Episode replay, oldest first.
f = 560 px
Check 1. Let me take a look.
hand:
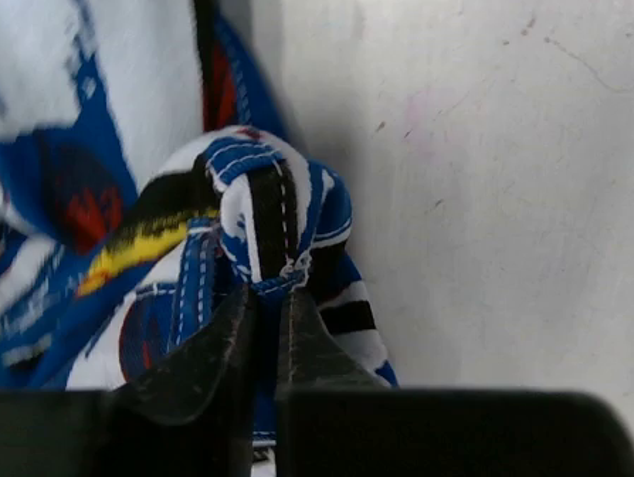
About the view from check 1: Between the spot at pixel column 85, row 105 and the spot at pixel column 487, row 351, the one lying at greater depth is the spot at pixel column 487, row 351.
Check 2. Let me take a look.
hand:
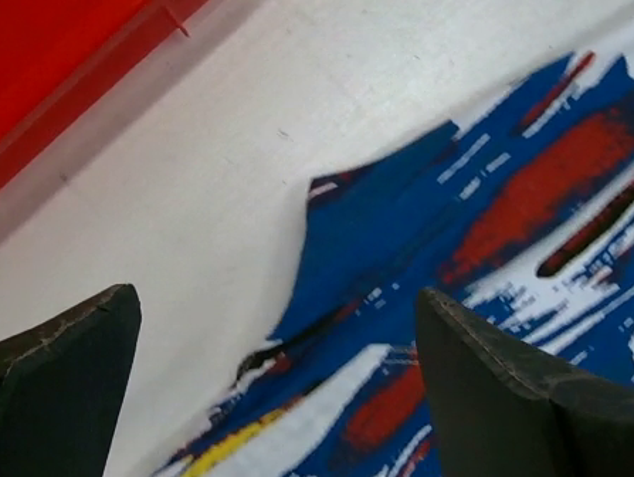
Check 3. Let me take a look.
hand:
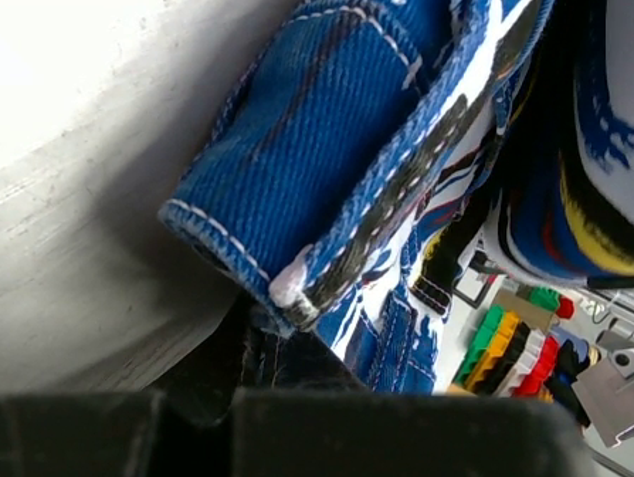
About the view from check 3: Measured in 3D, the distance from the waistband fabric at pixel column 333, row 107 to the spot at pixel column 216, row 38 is 0.022m.
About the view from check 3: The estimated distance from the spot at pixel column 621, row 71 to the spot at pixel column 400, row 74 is 0.093m.
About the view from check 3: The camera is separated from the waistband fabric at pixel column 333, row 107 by 0.075m.
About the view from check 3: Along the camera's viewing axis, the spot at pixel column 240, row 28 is 0.085m out.
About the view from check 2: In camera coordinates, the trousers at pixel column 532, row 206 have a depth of 0.273m.
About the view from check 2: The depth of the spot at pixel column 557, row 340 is 0.282m.
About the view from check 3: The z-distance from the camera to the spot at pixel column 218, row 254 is 0.071m.
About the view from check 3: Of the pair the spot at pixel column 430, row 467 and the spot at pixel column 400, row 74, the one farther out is the spot at pixel column 400, row 74.
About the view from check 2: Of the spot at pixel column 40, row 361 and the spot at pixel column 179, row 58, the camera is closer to the spot at pixel column 40, row 361.
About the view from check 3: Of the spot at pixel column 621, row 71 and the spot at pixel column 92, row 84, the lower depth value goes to the spot at pixel column 92, row 84.
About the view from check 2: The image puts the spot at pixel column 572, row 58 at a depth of 0.280m.
